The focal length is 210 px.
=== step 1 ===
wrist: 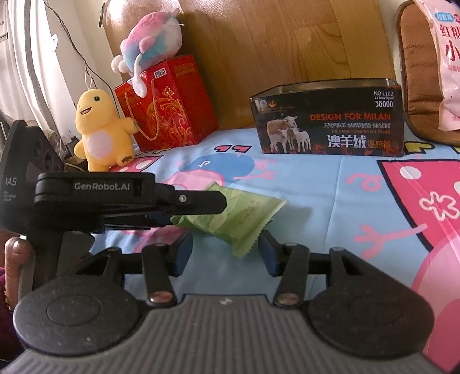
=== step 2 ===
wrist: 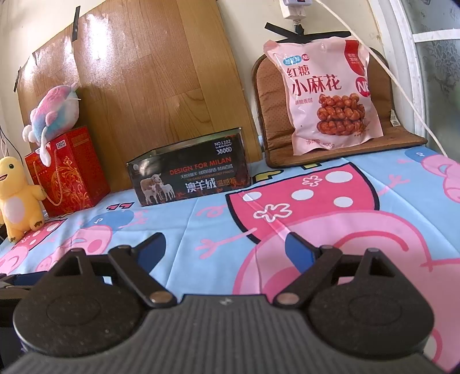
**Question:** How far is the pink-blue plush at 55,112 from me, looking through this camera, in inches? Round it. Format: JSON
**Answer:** {"value_in": 14}

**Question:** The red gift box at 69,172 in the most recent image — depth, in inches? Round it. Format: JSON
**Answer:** {"value_in": 16}

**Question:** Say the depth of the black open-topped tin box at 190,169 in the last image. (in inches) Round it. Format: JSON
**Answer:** {"value_in": 13}

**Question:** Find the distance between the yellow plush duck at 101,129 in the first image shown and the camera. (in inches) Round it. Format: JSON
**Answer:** {"value_in": 17}

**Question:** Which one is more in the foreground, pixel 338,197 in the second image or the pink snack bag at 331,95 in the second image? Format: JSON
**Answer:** {"value": "pixel 338,197 in the second image"}

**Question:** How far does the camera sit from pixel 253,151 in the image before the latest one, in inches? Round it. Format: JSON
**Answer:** {"value_in": 12}

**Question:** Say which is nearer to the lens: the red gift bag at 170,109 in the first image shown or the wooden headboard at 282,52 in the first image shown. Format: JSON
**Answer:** {"value": "wooden headboard"}

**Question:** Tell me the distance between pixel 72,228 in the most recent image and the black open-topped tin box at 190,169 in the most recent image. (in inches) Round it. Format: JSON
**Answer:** {"value_in": 11}

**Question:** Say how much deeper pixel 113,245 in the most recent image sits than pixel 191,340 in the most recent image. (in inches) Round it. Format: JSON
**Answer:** {"value_in": 8}

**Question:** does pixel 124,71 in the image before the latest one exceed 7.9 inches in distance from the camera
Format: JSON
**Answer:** {"value": true}

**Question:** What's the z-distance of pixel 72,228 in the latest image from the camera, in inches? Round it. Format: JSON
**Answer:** {"value_in": 13}

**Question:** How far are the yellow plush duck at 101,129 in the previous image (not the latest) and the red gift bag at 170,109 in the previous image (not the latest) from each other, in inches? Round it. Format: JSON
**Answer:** {"value_in": 7}

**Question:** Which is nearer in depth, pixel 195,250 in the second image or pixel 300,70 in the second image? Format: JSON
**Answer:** {"value": "pixel 195,250 in the second image"}

